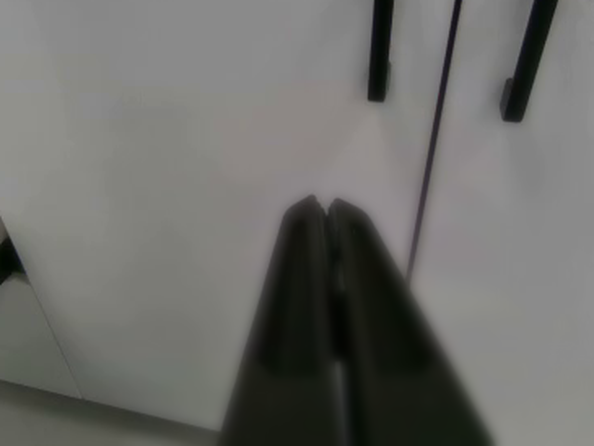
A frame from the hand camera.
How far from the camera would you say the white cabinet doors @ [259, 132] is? roughly 362 mm
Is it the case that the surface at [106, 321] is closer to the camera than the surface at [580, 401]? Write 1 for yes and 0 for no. 0
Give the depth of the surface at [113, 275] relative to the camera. roughly 498 mm
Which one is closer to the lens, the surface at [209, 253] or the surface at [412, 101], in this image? the surface at [412, 101]
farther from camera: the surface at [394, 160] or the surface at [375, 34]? the surface at [394, 160]
